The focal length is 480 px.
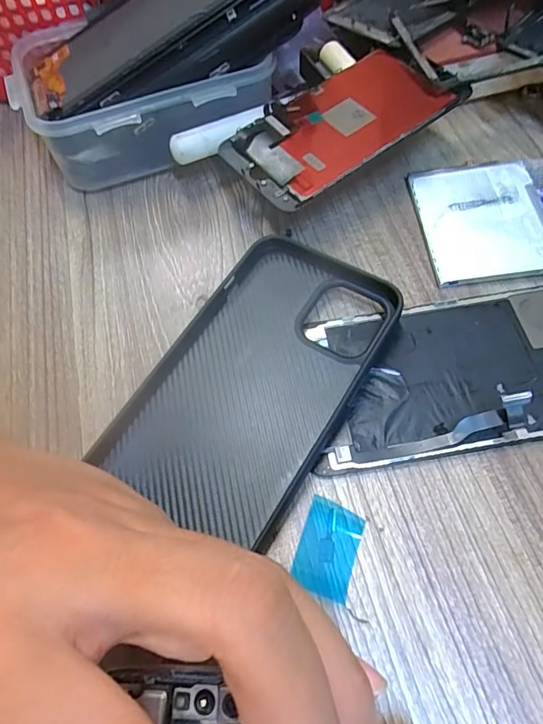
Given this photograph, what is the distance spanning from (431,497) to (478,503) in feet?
0.061

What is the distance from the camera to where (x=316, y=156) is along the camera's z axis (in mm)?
243

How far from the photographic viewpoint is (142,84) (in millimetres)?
240

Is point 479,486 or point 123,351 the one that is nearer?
point 479,486

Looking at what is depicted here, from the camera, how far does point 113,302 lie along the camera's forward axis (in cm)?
24.7

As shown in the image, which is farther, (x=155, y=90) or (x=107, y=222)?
(x=107, y=222)

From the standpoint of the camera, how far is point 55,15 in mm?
286

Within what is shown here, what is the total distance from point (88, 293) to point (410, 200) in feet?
0.608

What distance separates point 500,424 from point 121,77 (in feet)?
0.801

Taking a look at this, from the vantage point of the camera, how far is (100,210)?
0.278 metres

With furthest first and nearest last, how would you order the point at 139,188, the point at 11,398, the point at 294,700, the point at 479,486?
the point at 139,188 > the point at 11,398 > the point at 479,486 > the point at 294,700

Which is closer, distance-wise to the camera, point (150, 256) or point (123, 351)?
point (123, 351)

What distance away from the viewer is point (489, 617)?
0.570 ft

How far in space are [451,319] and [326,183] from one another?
9.1 cm

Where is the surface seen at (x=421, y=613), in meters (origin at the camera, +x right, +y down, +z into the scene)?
(0.055, 0.093, 0.175)

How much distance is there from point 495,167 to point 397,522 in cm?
20.4

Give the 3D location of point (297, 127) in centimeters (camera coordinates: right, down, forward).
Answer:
(1.4, -12.5, 25.4)

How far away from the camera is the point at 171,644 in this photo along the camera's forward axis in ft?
0.322

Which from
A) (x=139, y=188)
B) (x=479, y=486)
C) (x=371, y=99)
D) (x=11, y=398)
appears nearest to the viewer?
(x=479, y=486)

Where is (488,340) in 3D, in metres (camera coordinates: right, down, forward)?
(0.102, -0.010, 0.225)

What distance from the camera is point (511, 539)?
0.186 meters

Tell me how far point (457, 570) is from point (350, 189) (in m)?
0.204

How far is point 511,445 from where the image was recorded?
202 millimetres
